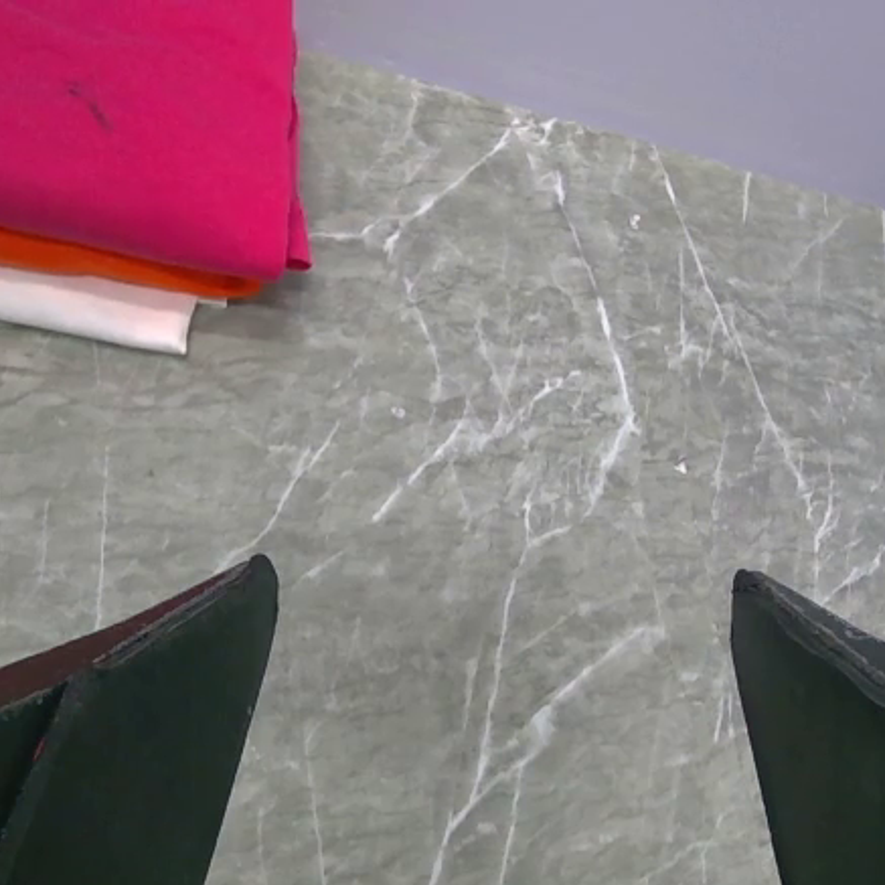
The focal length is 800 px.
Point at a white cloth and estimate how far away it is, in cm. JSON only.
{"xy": [114, 312], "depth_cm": 37.9}
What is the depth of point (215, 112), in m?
0.372
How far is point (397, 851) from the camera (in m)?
0.339
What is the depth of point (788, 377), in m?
0.566
